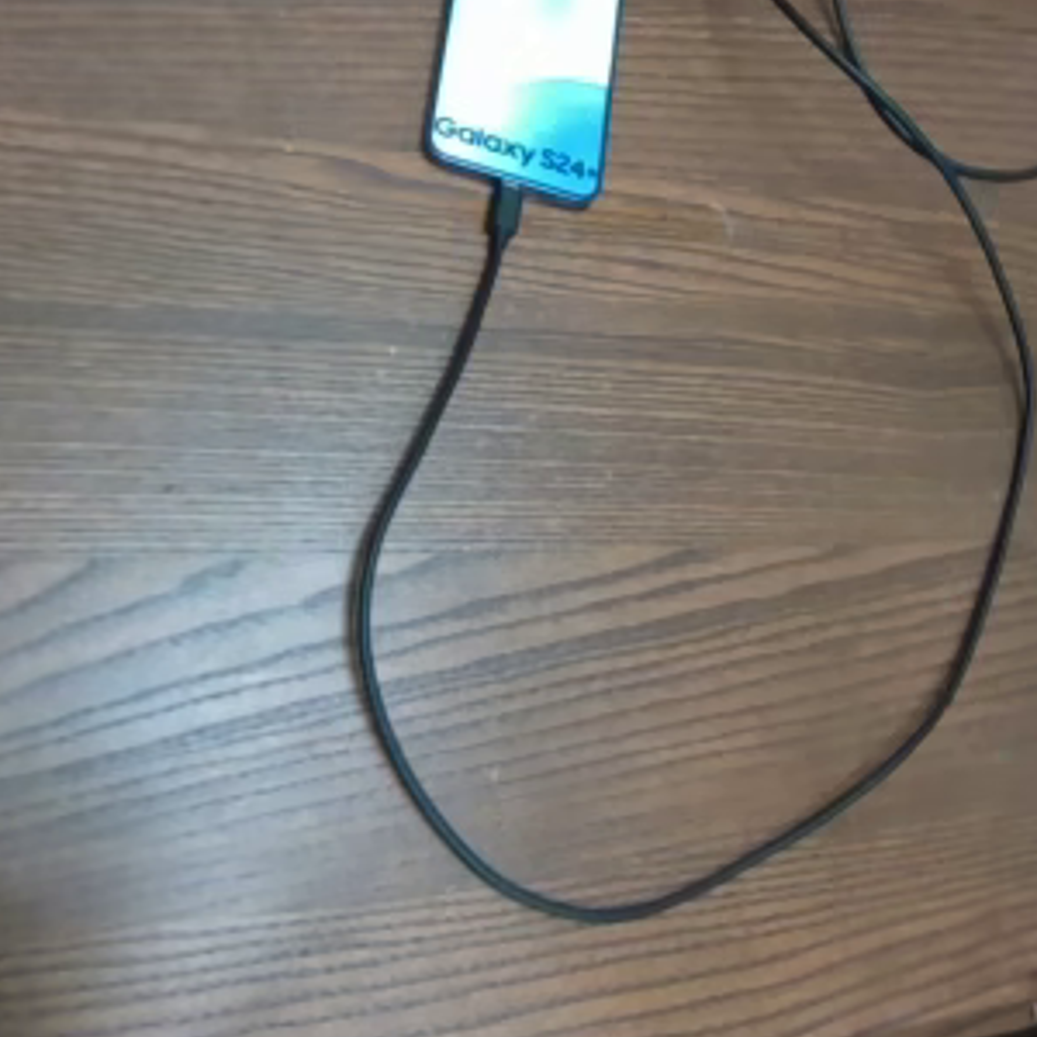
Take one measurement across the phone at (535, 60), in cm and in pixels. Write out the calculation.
Physical size: about 7.4 cm
Edge pixels: (444, 50), (613, 70)
Apparent size = sqrt((613 - 444)^2 + (70 - 50)^2) = 170 px
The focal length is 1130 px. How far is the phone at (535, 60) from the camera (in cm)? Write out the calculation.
Distance = focal length * physical size / apparent size = 1130 * 7.4 / 170 = 49.2 cm
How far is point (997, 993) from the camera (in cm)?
45.7
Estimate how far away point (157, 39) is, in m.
0.420
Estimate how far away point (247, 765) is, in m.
0.376
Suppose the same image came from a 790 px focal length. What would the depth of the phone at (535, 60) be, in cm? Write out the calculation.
Distance = focal length * physical size / apparent size = 790 * 7.4 / 170 = 34.4 cm
